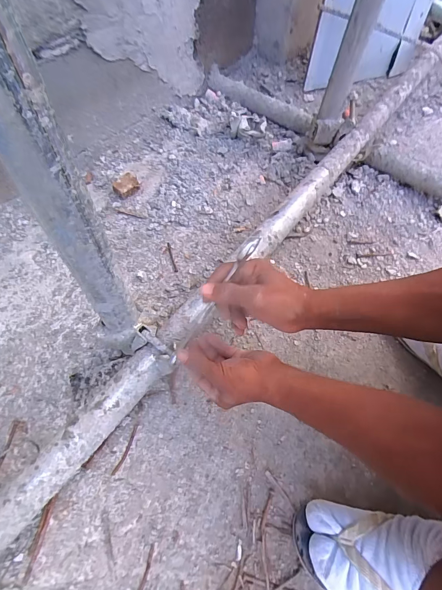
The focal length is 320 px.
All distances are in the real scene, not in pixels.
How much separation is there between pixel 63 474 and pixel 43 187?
0.32 metres

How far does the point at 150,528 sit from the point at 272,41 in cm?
122.3

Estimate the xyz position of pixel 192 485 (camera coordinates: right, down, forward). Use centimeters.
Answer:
(-4.1, 27.1, 45.6)

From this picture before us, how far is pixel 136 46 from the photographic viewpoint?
25.83 inches

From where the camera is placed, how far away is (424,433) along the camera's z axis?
0.26m

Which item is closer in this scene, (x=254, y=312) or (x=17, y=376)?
(x=254, y=312)

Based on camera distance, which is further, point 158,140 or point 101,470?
point 158,140

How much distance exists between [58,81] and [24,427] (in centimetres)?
59.6

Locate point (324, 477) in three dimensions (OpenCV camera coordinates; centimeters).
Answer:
(15.2, 26.8, 47.0)

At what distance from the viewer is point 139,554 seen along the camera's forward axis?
414 mm

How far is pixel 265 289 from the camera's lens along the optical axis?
33.7cm

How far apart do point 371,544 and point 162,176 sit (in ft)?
2.47

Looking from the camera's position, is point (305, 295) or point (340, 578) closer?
point (305, 295)

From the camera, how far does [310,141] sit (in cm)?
73.4

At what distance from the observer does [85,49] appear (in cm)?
58.3

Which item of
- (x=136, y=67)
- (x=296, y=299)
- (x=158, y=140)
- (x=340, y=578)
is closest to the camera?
(x=296, y=299)

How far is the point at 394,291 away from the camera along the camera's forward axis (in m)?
0.33

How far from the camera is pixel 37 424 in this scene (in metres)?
0.48

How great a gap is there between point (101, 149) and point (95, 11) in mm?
245

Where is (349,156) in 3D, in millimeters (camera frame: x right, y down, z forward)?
(270, -289, 670)

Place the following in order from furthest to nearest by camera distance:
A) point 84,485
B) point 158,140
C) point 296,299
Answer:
point 158,140, point 84,485, point 296,299

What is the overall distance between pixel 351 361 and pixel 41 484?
480 millimetres

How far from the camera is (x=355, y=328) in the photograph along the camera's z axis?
1.166 ft
